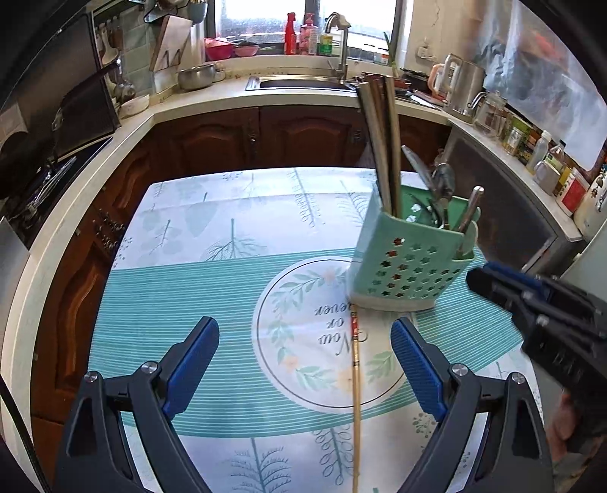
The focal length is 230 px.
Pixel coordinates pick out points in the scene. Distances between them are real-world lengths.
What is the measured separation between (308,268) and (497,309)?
13.72 inches

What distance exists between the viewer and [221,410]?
0.208 metres

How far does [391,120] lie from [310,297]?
0.231 metres

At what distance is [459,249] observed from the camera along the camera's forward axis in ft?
0.746

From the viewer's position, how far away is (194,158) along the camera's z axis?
2.445ft

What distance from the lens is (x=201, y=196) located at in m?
0.432

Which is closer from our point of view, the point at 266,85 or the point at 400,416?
the point at 400,416

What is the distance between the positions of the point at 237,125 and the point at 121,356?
29.33 inches

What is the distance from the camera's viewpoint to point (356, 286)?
27.8 centimetres

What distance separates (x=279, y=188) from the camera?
0.454 m

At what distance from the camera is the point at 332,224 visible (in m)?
0.397

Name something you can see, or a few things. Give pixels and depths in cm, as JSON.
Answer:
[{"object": "tabletop", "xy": [197, 303], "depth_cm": 28.8}, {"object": "single chopstick", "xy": [356, 398], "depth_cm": 22.4}, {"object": "green utensil holder", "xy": [410, 266], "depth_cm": 22.3}]

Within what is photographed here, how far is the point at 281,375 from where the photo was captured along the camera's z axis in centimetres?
24.1

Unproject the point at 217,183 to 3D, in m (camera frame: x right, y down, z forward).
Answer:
(-0.181, -0.158, 0.460)

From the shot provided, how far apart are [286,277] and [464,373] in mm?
272

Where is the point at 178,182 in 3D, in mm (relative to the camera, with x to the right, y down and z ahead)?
(-282, -170, 464)

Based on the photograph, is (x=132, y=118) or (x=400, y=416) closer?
(x=400, y=416)

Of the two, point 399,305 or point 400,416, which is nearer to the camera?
point 400,416
